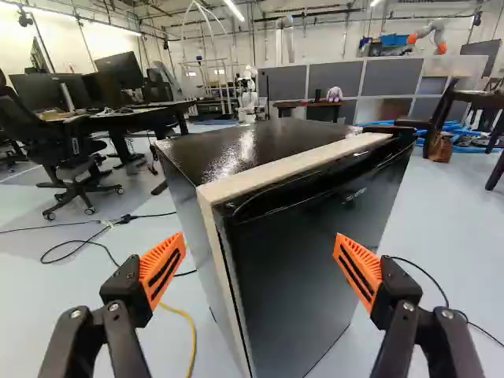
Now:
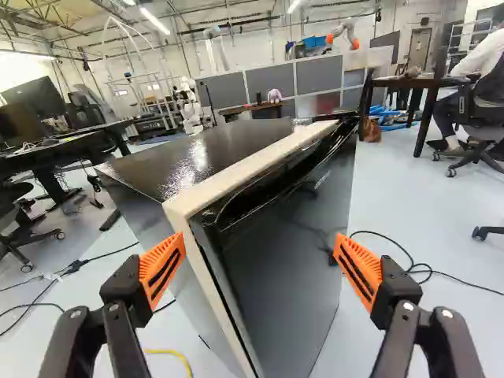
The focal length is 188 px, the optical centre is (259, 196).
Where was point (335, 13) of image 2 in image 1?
[426, 11]
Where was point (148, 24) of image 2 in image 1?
[226, 9]
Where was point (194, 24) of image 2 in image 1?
[269, 13]
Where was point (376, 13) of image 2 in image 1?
[475, 16]
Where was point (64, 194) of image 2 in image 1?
[129, 157]
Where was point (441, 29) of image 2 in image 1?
out of view
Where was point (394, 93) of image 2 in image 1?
[479, 110]
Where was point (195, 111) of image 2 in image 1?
[252, 100]
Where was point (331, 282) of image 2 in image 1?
[346, 299]
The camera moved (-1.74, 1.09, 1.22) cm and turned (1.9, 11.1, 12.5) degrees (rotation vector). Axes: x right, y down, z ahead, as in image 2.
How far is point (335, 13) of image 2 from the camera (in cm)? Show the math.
In image 1: (426, 11)
Lens distortion: too large to triangulate
Depth ≈ 592.8 cm
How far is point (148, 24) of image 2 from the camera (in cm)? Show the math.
In image 1: (226, 9)
Lens distortion: too large to triangulate
Depth ≈ 512.1 cm
